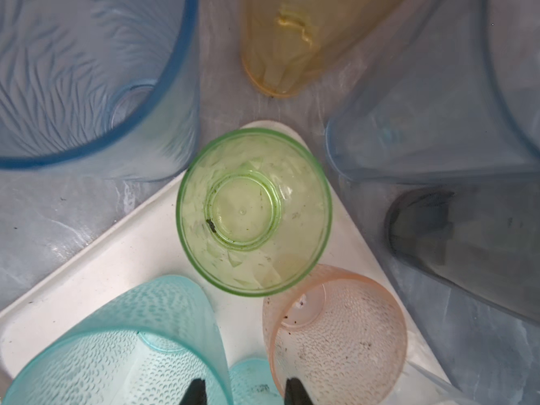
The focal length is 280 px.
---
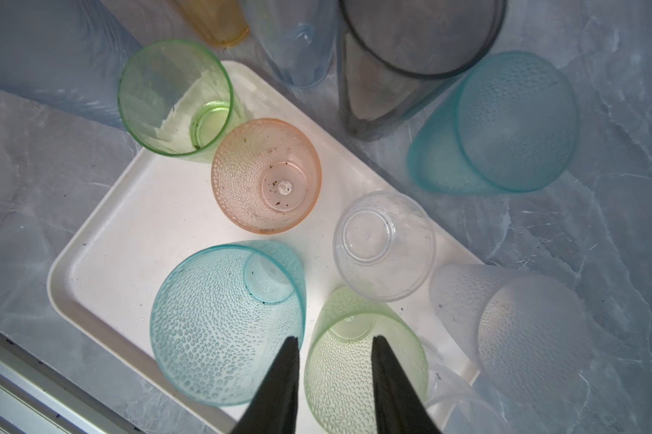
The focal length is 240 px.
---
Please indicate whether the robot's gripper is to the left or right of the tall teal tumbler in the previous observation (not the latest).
right
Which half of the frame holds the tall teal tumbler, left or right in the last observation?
right
